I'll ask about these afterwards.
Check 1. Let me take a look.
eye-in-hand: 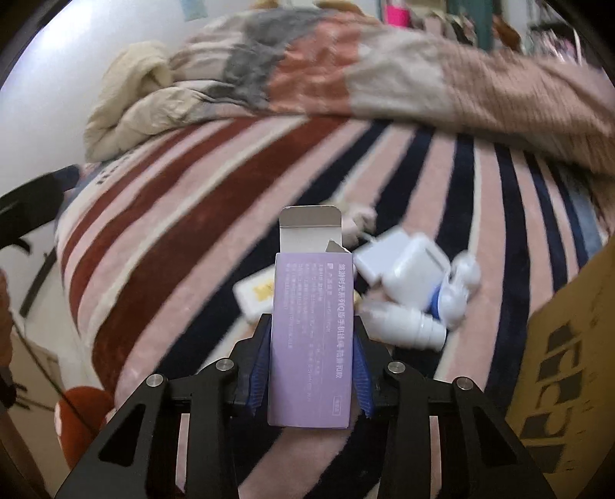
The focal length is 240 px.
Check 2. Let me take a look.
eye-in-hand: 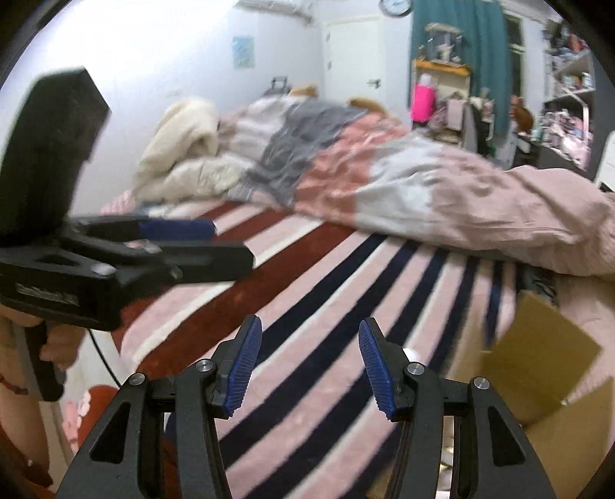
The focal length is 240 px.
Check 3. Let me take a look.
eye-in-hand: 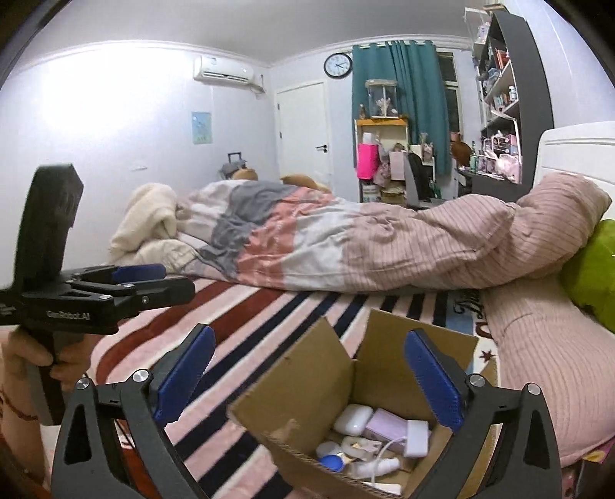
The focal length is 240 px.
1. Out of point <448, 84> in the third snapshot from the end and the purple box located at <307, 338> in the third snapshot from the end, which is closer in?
the purple box located at <307, 338> in the third snapshot from the end
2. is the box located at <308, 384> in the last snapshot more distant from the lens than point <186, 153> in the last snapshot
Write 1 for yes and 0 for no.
0
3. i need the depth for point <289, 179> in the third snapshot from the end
24.0 cm
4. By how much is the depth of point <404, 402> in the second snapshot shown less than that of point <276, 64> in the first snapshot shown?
26.4 cm
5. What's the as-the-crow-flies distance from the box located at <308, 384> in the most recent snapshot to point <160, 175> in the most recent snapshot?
247.7 cm
